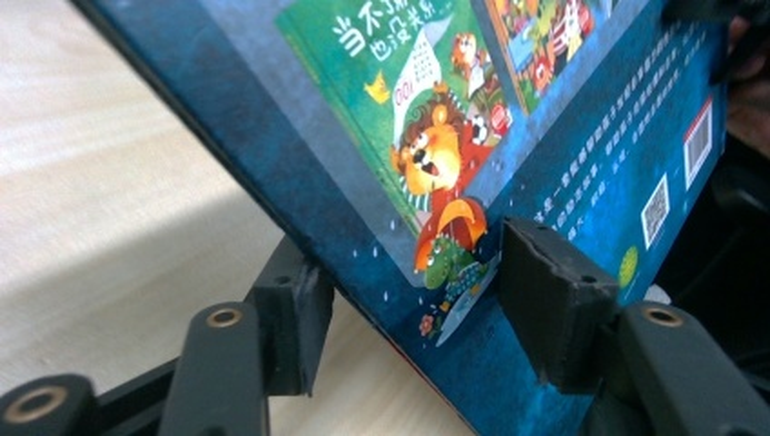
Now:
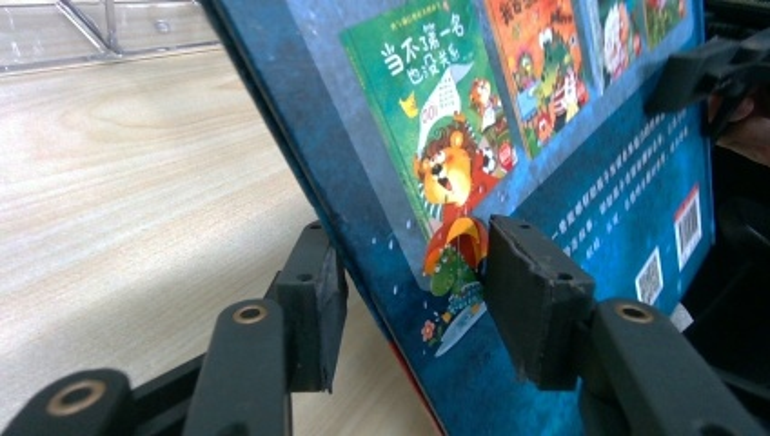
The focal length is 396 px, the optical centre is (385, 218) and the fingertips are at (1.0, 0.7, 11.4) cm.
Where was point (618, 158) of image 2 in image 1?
[626, 89]
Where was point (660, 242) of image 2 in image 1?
[668, 168]
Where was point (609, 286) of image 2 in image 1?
[615, 226]
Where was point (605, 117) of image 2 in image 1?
[613, 43]
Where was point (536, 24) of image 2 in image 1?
out of view
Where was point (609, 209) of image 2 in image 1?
[615, 148]
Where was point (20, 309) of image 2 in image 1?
out of view
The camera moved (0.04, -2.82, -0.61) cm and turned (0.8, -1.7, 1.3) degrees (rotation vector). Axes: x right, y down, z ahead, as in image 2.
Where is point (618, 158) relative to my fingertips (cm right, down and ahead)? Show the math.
Same point in image 1: (626, 89)
Lens distortion: small
Corrected for the turn = (626, 89) rotated by (-0.8, 1.7, -1.3) degrees = (638, 87)
Shift in y = 87 - 158 = -71 px
Pixels from centre = 87 - 218 = -131 px
Depth = (focal length * move down - pixels from centre * move ahead) / shift = (396 * (-2.82) - (-131) * (-0.61)) / (-71) = (-1116.72 - 79.91) / (-71) = -1196.63 / (-71) = 16.9 cm
Right of the camera ~ 10.1 cm
Down from the camera ~ -2.6 cm
Offset = (right, down, depth) - fingertips = (10.1, -2.6, 16.9) - (1.0, 0.7, 11.4) = (9.1, -3.3, 5.5) cm
Between the fingers? no
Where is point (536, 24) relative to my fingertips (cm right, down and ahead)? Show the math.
Same point in image 1: out of view, so can't triangulate
Depth by eye ~ 12.2 cm
Right of the camera = (x - centre x) * depth / focal length = (536 - 385) * 12.2 / 396 = 4.7 cm
Down from the camera = (y - centre y) * depth / focal length = (24 - 218) * 12.2 / 396 = -6.0 cm
Offset = (right, down, depth) - fingertips = (4.7, -6.0, 12.2) - (1.0, 0.7, 11.4) = (3.7, -6.7, 0.8) cm
Between the fingers? no
